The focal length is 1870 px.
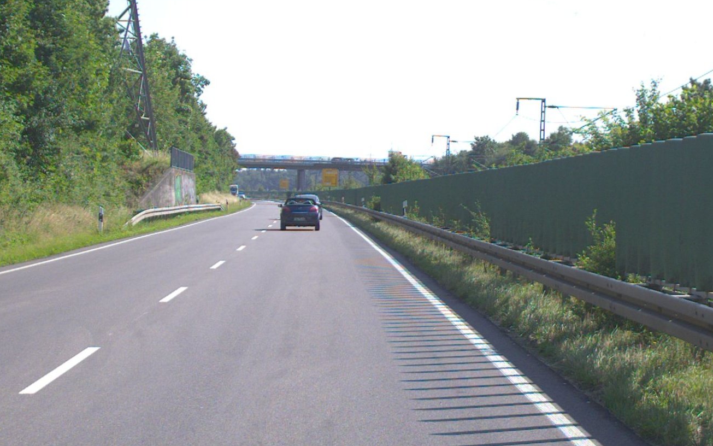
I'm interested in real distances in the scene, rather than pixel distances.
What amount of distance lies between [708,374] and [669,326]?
676 millimetres

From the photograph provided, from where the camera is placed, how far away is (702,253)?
15.0 m

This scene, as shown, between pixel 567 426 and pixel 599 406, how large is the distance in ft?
4.13

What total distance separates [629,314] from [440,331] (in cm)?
434

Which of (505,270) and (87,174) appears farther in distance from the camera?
(87,174)

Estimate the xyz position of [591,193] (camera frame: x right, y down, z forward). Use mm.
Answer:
(2721, -335, 21664)

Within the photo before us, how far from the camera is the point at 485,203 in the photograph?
3728 centimetres

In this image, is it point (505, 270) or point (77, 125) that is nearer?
point (505, 270)

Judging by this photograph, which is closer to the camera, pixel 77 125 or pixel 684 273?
pixel 684 273

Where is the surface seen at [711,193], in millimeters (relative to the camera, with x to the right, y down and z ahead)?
(2760, -230, 14560)

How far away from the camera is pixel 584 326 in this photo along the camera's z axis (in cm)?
2015

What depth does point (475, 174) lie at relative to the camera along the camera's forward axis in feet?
133

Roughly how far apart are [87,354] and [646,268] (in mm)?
5310

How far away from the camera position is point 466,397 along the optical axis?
14321 millimetres

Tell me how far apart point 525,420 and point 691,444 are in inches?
68.1

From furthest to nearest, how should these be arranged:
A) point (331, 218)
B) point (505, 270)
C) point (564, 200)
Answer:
point (331, 218) > point (505, 270) > point (564, 200)

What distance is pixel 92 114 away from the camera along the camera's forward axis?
70.5 metres

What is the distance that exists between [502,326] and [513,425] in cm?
926

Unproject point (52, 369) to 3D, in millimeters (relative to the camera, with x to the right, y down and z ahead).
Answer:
(-2613, 1250, 16123)

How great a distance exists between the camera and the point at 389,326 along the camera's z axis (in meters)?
21.5

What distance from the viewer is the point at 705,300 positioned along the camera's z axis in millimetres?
14658

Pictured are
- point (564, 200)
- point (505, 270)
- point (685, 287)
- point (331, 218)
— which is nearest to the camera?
point (685, 287)

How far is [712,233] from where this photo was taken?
47.1 feet
